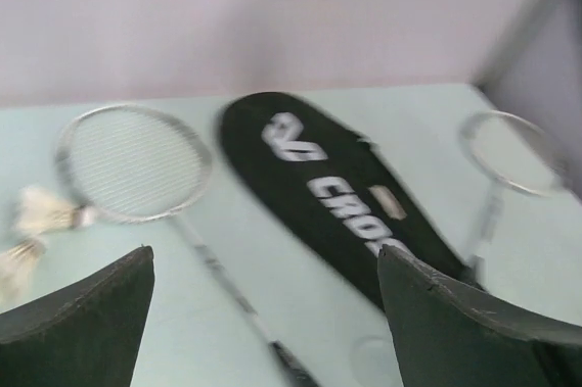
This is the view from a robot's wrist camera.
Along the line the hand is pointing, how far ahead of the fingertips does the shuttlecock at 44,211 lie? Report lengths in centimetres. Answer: 21.6 cm or so.
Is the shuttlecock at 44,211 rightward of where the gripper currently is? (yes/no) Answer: No
